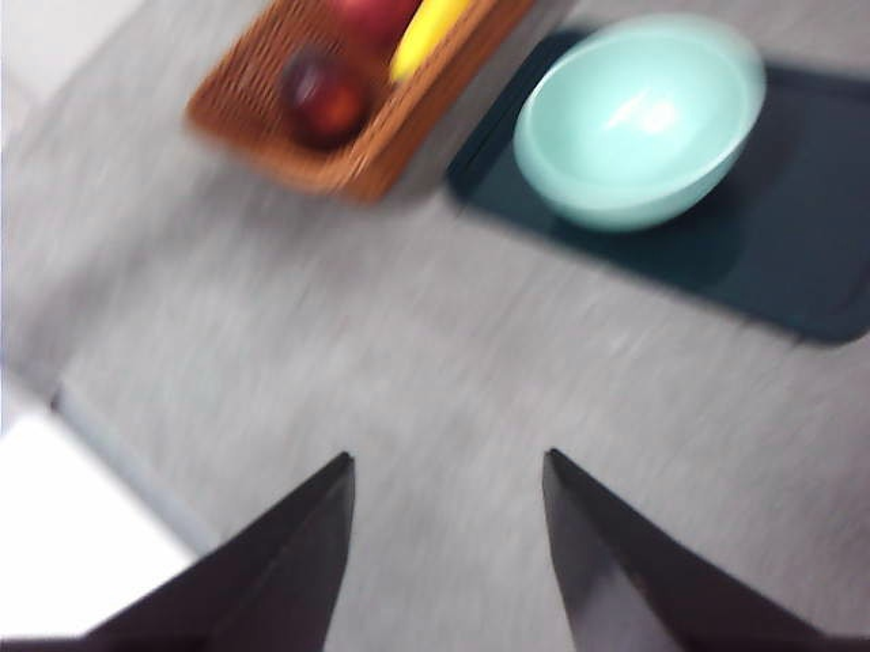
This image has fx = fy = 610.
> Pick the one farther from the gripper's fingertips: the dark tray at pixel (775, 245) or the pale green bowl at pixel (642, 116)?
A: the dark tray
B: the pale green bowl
B
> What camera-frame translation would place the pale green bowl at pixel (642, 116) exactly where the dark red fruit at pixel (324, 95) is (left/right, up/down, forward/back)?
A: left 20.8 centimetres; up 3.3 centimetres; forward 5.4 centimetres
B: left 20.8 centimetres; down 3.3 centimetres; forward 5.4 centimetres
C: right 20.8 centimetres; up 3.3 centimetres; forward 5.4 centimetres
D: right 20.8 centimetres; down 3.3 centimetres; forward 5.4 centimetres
A
